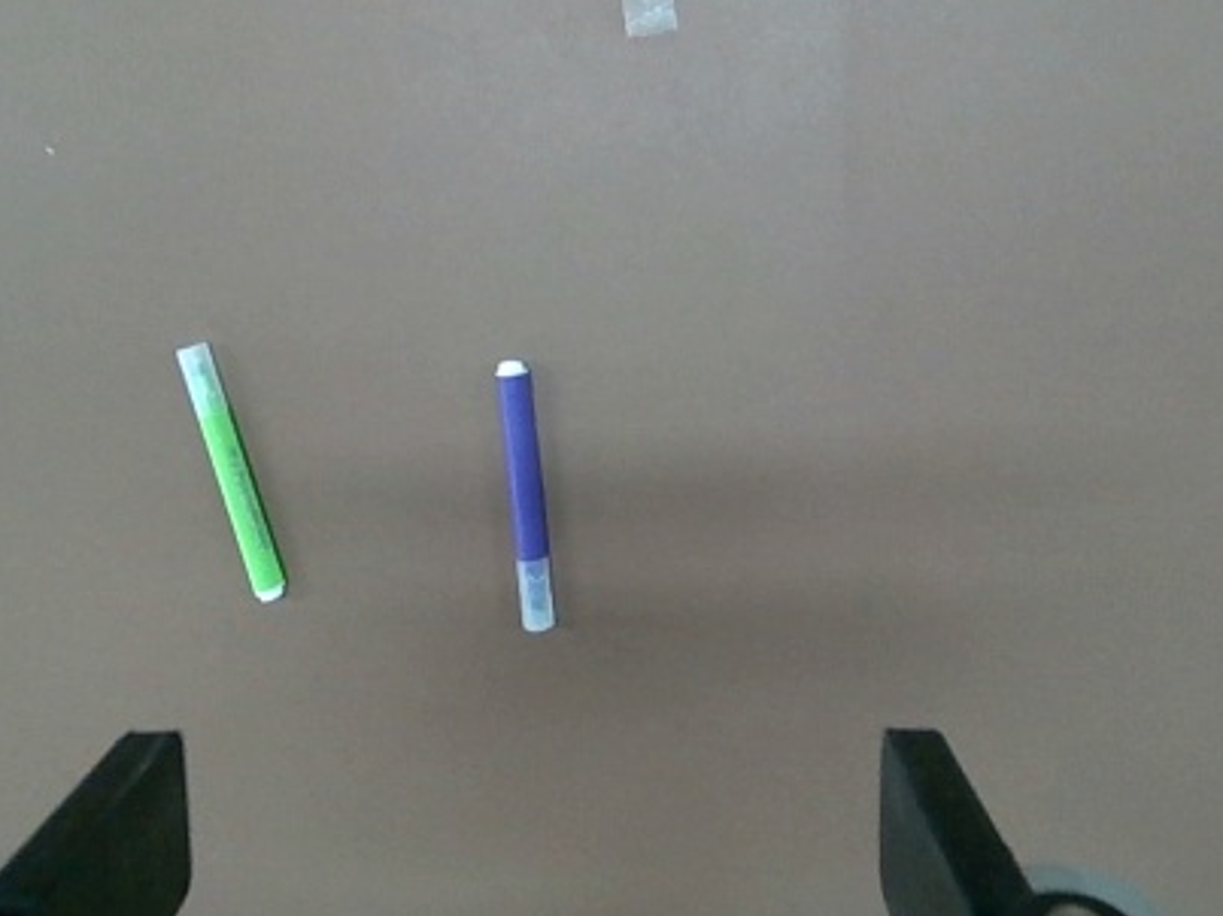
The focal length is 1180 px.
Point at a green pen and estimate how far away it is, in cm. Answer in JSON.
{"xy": [198, 368], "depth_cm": 57.3}
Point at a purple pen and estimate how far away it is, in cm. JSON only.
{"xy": [517, 383], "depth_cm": 56.2}
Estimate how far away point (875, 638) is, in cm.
56.4
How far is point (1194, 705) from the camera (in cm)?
55.5
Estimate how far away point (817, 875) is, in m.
0.577
